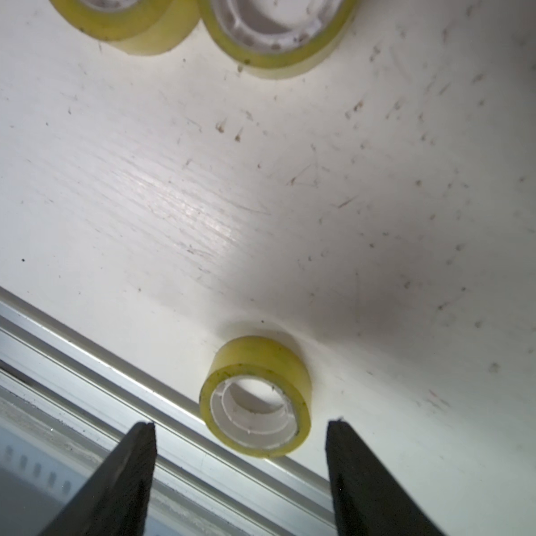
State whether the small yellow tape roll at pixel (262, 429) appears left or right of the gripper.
right
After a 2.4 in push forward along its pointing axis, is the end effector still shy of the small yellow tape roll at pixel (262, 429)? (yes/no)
no
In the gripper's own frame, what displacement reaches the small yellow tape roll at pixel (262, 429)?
right 0.4 in; down 1.1 in; forward 1.0 in
